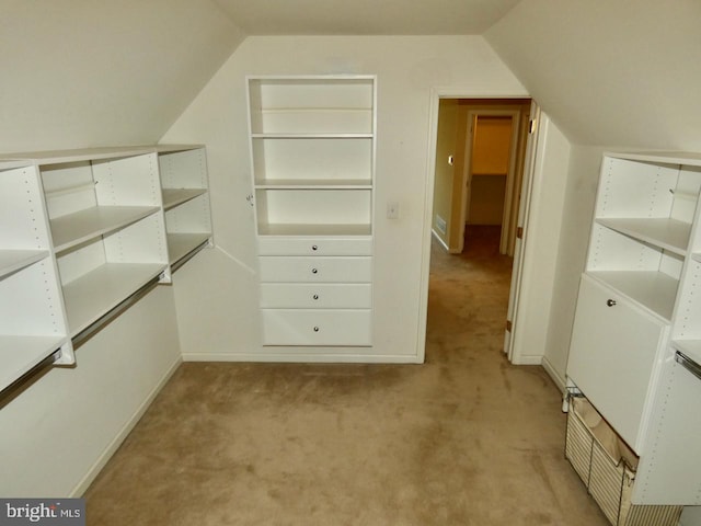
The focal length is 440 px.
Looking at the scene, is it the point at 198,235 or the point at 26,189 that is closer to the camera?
the point at 26,189

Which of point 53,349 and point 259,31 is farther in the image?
point 259,31

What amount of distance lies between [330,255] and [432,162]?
94cm

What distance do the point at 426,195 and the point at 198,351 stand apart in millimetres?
2111

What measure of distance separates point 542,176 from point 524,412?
1.57 m

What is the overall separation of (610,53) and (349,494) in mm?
2269

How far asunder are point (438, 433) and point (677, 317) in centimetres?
148

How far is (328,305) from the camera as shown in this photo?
9.89 ft

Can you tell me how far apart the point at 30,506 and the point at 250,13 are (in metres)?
2.49

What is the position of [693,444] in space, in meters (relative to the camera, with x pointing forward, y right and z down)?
(1.72, 1.35, 0.71)

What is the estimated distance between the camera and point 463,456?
2438 millimetres

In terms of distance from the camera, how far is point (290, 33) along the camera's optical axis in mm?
2723

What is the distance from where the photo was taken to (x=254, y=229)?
3.07 meters

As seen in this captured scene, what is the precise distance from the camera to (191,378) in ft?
10.5

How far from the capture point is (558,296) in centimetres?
314

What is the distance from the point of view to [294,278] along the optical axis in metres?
2.95

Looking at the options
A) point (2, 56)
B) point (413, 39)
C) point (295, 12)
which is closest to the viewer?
point (2, 56)

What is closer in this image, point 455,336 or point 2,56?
point 2,56

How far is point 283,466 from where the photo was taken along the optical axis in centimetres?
236

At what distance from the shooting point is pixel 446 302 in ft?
15.2

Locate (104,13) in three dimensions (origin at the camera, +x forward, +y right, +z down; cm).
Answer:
(149, -84, -85)

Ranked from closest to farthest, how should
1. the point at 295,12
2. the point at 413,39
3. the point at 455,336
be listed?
1. the point at 295,12
2. the point at 413,39
3. the point at 455,336

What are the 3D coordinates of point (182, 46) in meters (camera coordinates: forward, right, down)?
(2.14, -0.82, -1.06)
